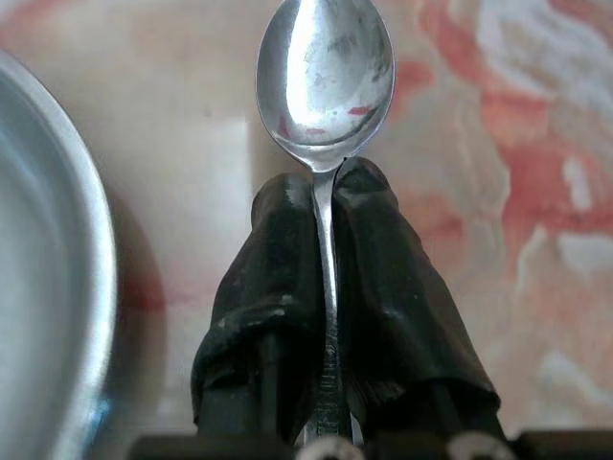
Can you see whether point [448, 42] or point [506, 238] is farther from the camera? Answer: point [448, 42]
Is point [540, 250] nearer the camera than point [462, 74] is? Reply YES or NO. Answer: YES
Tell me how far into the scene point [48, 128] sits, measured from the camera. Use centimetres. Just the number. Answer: 9.3
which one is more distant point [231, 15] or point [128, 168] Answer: point [231, 15]
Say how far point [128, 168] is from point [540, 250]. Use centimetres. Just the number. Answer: 14.1
